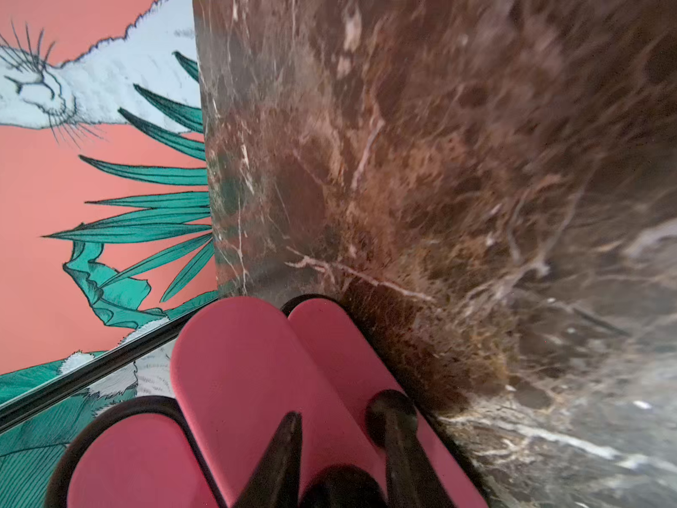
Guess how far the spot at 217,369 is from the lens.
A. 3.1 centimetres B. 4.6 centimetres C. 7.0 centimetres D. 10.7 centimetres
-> D
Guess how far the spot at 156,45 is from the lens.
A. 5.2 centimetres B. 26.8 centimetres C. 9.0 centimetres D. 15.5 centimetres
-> B
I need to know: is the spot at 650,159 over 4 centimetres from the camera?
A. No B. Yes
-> B
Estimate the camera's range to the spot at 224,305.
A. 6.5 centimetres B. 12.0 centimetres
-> B
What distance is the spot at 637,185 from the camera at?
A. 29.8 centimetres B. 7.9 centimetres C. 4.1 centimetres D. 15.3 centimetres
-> B
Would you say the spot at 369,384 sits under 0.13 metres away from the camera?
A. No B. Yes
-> A
